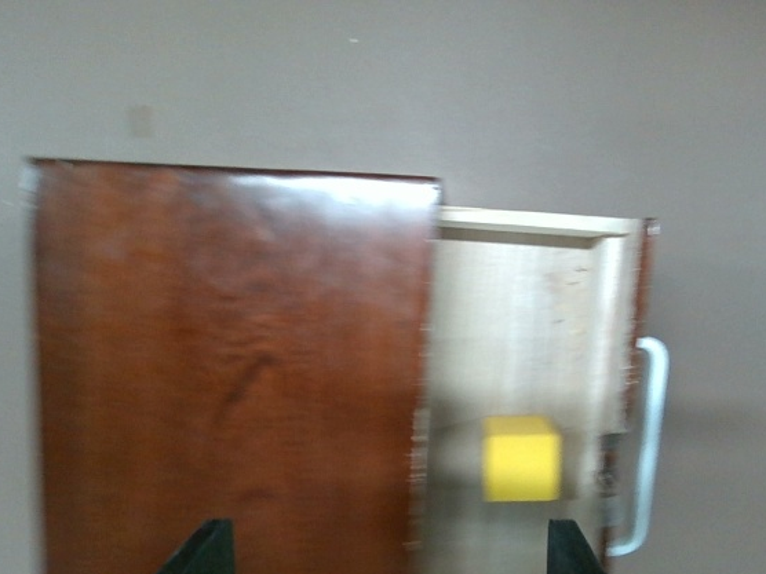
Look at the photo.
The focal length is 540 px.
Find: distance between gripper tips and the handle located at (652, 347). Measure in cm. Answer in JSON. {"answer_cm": 28.9}
